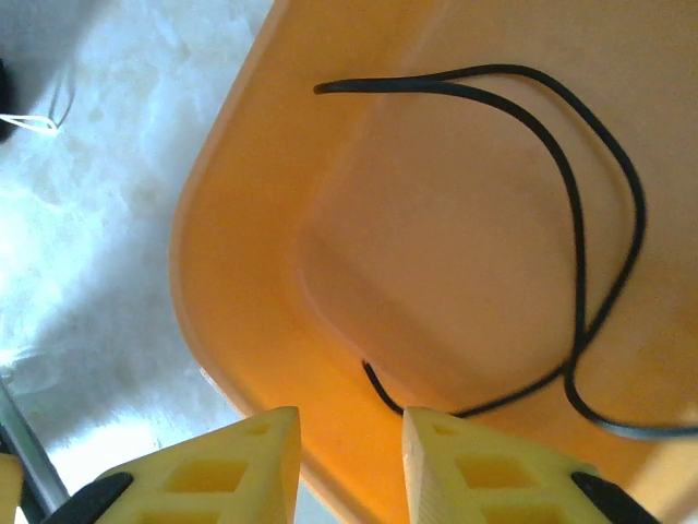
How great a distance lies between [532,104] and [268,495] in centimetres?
15.7

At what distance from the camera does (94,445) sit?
0.27m

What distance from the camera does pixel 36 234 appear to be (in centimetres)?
29.5

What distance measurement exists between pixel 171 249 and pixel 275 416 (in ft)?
0.30

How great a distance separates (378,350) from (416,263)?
41 millimetres

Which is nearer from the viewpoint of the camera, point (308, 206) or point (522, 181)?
point (522, 181)

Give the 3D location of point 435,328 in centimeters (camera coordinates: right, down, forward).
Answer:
(3.5, 2.5, 17.5)

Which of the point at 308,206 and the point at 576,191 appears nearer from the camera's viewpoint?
the point at 576,191

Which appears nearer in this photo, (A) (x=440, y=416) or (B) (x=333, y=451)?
(A) (x=440, y=416)

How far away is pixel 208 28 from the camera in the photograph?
0.23 m

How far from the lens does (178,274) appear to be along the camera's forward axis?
5.98 inches

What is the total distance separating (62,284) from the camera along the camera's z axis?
0.28 metres

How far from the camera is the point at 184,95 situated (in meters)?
0.24

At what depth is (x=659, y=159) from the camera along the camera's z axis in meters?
0.14

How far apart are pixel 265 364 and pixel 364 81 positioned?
4.67 inches

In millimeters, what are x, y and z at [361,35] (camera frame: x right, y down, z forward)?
(5, -86, 160)

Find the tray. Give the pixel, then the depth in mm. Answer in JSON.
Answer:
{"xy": [229, 284], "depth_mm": 170}

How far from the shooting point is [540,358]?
15.8 centimetres
